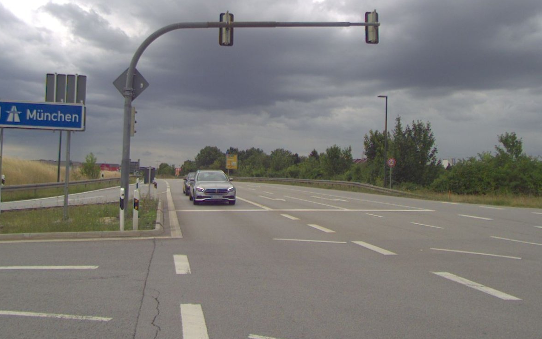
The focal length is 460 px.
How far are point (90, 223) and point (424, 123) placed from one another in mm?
34417

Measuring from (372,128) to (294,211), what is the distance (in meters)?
35.0

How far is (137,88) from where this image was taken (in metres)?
13.7

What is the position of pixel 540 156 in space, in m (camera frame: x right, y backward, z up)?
(17.77, -32.89, 0.87)

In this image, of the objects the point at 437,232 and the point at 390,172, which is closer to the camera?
the point at 437,232

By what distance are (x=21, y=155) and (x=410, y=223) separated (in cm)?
3690

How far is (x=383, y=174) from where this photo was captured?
142 ft

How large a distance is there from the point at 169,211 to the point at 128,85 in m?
4.07

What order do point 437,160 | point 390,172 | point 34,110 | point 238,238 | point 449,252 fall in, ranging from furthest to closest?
point 390,172, point 437,160, point 34,110, point 238,238, point 449,252

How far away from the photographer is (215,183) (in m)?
19.3

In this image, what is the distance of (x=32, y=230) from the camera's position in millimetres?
9489

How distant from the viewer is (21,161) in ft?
118

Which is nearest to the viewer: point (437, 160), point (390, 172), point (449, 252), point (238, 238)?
point (449, 252)

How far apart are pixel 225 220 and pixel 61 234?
4.50 m

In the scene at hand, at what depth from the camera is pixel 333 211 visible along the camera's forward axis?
15718mm

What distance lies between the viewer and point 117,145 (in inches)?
519

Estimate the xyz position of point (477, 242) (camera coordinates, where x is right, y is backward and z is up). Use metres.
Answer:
(4.16, -9.93, -1.42)

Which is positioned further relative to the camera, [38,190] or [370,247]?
[38,190]

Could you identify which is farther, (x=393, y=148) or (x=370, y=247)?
(x=393, y=148)

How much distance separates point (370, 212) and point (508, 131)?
75.9ft

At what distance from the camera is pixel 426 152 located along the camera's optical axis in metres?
40.5

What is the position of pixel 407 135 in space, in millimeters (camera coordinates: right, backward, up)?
(11339, -40265, 2738)

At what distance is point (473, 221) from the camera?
45.3 ft
